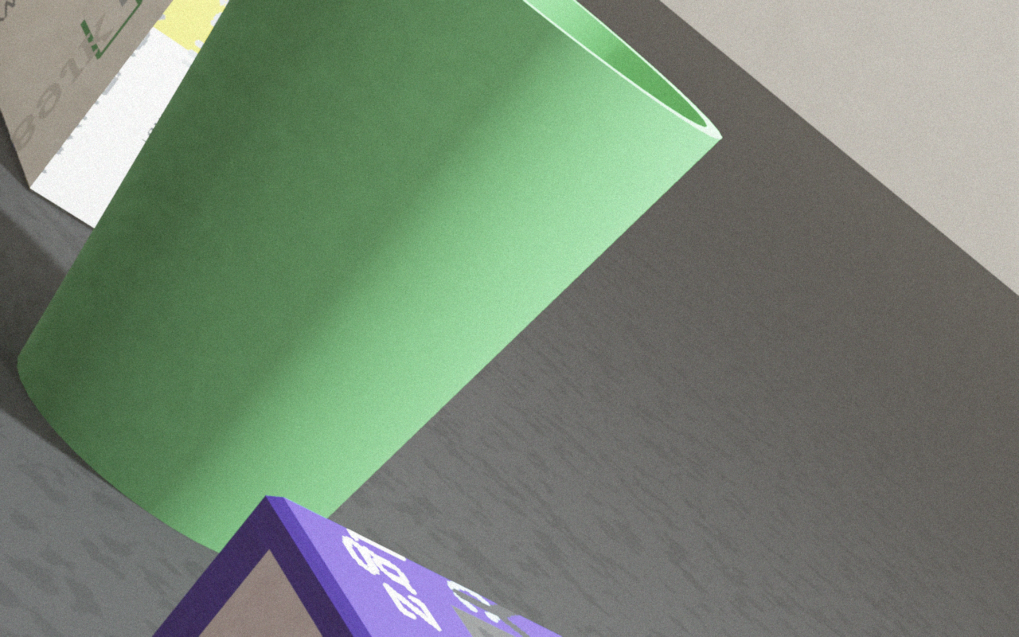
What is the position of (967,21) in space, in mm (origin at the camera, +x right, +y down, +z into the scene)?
(534, -346, 3101)

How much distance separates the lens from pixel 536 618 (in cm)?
52.0

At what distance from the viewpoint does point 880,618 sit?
77.1cm

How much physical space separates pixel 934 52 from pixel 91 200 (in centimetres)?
265.8

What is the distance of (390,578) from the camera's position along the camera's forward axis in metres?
0.201

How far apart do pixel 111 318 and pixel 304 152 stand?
0.043m

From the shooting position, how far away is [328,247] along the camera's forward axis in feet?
1.320

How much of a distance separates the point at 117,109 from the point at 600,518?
17.0 centimetres

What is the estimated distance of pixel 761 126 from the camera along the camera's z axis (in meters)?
2.430

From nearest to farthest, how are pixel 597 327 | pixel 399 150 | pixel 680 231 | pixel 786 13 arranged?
1. pixel 399 150
2. pixel 597 327
3. pixel 680 231
4. pixel 786 13

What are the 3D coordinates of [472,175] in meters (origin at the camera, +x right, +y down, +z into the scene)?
(-0.006, -0.021, 0.398)

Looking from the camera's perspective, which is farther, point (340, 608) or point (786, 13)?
point (786, 13)

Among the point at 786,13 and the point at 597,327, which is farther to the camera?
the point at 786,13

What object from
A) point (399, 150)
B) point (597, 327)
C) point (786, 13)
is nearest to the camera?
point (399, 150)

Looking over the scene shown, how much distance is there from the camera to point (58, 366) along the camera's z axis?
42.2 centimetres

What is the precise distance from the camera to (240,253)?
406 mm

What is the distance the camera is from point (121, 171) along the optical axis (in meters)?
0.533

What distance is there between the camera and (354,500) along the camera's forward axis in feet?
1.649

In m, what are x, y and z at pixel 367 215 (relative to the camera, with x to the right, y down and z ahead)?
(-0.021, -0.016, 0.400)

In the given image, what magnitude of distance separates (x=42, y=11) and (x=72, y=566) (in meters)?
0.227

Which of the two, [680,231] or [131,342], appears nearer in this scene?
[131,342]

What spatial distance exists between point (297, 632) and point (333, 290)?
21.6 cm
